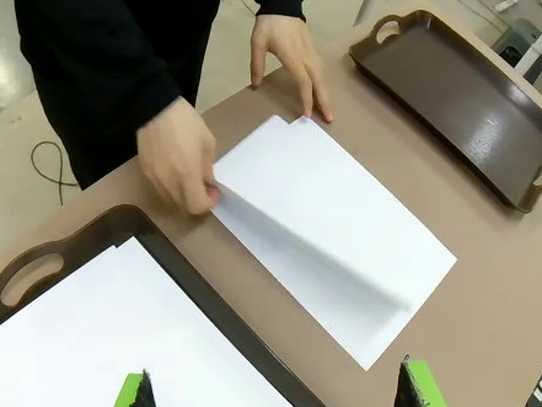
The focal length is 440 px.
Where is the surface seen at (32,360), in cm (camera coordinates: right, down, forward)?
(-25.3, 16.0, 39.9)

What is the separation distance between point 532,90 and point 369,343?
0.696 metres

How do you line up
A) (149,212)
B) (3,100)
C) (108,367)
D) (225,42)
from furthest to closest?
(225,42) → (3,100) → (149,212) → (108,367)

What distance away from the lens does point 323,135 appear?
0.627 metres

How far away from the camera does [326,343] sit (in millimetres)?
479

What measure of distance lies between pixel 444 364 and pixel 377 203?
9.04 inches

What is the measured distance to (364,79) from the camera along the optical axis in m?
0.707

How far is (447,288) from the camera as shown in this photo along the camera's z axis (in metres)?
0.551

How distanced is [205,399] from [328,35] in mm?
2088

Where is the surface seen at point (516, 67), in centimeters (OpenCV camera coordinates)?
(123.6, -72.1, 194.6)

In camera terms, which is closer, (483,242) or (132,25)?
(132,25)

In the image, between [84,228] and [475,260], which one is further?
[475,260]

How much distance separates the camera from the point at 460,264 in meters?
0.572

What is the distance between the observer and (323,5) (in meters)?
2.298

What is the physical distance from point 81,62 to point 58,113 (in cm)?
28.0

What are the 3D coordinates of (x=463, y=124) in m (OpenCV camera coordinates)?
(0.327, -0.140, 0.701)

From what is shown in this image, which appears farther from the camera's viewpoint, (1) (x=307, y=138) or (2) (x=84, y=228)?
(1) (x=307, y=138)

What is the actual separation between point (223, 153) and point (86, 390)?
1.102 feet

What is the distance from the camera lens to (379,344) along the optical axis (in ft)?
1.615

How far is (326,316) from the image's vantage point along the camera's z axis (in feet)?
1.625

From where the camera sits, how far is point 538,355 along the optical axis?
0.531 m

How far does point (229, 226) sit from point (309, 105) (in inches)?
8.74

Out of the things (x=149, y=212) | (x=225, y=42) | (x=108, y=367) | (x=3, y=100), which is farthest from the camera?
(x=225, y=42)
